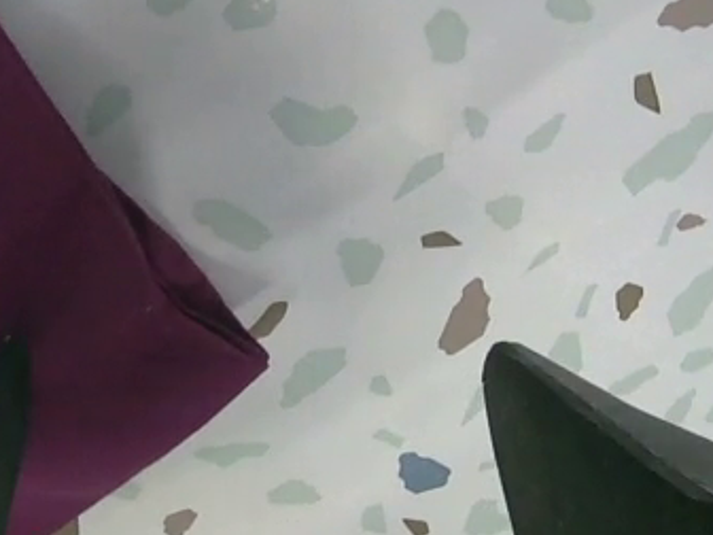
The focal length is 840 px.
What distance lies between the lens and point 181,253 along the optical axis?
0.559 feet

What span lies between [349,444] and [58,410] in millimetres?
86

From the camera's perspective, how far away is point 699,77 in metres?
0.20

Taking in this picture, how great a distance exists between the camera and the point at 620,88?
196mm

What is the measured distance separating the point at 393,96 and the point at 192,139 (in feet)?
0.14

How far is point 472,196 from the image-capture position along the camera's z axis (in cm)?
19.6

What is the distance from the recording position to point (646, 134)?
20.6cm

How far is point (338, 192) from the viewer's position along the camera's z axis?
0.18 meters

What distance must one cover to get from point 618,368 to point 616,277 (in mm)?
34

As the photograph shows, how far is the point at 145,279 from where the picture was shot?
16.0 centimetres

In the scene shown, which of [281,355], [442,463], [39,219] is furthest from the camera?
[442,463]

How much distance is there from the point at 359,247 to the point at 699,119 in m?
0.09

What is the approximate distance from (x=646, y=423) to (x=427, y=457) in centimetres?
13.4

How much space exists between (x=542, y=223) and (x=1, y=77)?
129 millimetres

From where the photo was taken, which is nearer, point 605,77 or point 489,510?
point 605,77

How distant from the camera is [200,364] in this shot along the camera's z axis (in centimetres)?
17.1

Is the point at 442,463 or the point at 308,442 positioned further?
the point at 442,463

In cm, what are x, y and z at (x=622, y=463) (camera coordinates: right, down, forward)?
(3.0, 2.2, 9.8)

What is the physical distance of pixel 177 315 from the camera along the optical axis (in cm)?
16.5

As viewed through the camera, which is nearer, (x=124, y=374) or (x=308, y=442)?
(x=124, y=374)

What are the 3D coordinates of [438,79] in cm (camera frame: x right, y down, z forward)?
(1.7, -3.9, 17.6)

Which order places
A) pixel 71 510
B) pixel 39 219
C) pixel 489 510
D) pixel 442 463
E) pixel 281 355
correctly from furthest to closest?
1. pixel 489 510
2. pixel 442 463
3. pixel 281 355
4. pixel 71 510
5. pixel 39 219

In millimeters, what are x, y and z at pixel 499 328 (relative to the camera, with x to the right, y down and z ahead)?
(37, 16, 223)
